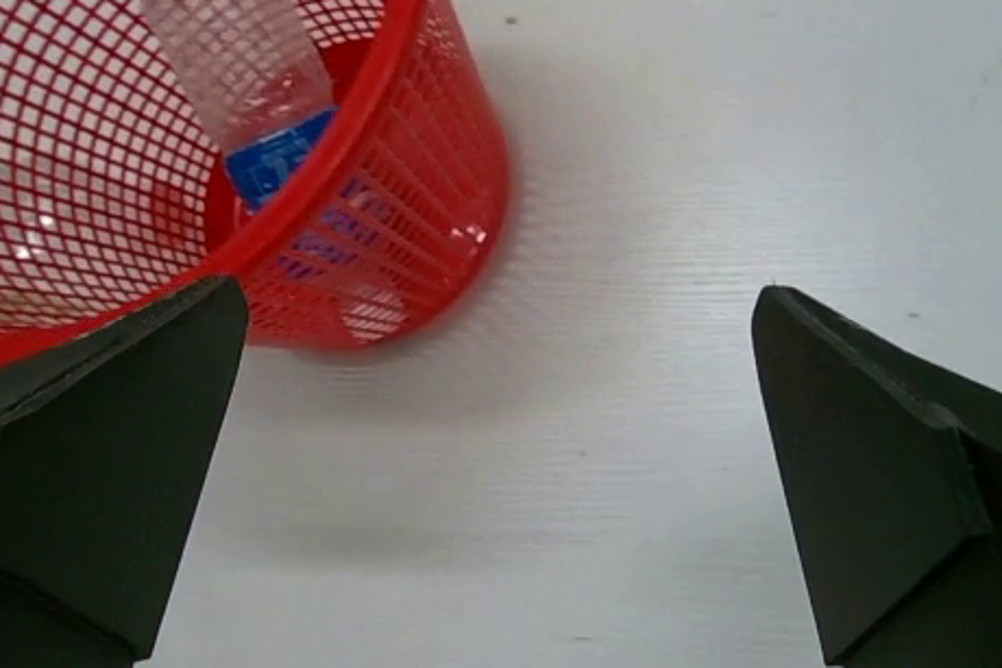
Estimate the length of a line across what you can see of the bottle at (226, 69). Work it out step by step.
Actual span ≈ 6.1 cm
Opposite edges: (183, 91), (306, 30)
Span in pixels = √((306 - 183)² + (91 - 30)²) = 137 px
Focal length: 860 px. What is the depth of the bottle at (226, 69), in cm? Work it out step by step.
Distance from the camera = focal length × actual span / span in pixels = 860 × 6.1 / 137 = 38.3 cm
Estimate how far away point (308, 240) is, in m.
0.279
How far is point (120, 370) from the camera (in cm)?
10.7
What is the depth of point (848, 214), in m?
0.411
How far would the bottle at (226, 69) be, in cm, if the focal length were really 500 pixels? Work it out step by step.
Distance from the camera = focal length × actual span / span in pixels = 500 × 6.1 / 137 = 22.3 cm
